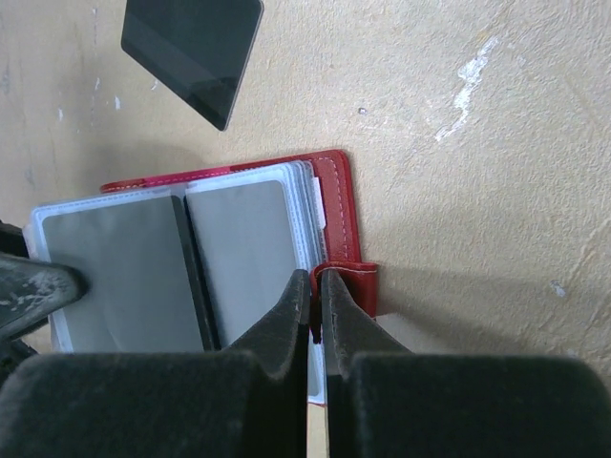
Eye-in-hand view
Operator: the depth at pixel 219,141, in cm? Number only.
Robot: 18.2
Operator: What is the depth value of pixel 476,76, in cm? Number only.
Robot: 11.1
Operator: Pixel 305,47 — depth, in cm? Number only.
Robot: 14.4
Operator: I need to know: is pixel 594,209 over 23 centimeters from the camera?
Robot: No.
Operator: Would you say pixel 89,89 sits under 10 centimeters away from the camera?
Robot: No.
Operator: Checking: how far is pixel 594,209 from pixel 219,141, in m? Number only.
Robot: 0.140
